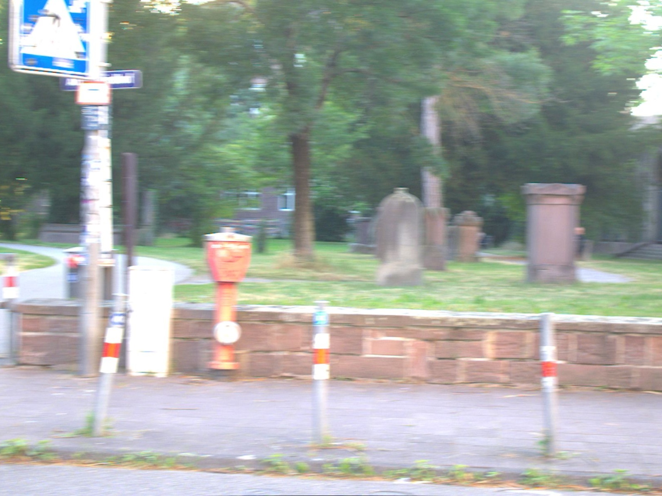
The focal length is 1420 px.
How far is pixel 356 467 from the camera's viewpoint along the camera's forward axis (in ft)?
29.6

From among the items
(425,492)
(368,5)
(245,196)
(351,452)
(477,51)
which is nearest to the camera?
(425,492)

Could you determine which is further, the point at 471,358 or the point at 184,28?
the point at 184,28

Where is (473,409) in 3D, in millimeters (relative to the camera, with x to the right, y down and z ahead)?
(1132, 1275, 11256)

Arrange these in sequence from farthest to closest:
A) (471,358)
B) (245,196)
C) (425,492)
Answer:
(245,196) > (471,358) > (425,492)

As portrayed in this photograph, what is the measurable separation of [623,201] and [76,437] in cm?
4435

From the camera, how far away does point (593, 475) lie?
29.6 feet

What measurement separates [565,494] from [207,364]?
175 inches

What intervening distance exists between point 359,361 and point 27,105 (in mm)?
42017

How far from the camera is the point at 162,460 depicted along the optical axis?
914 centimetres

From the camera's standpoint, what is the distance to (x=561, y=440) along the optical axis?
9.17 metres

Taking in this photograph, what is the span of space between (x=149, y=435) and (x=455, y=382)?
3.28m

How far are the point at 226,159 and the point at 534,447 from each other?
165 feet

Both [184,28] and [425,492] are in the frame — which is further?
[184,28]

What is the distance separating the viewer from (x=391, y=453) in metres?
9.54

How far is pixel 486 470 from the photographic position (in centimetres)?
900

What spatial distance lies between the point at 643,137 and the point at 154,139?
19213 mm

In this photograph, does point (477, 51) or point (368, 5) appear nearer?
point (368, 5)

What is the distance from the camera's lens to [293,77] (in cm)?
2785

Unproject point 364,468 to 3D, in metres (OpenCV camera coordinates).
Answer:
(0.21, 1.39, 9.02)

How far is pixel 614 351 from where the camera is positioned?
1201 cm

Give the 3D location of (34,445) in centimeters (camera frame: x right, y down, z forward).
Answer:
(-197, 131, 942)

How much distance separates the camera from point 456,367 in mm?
12159
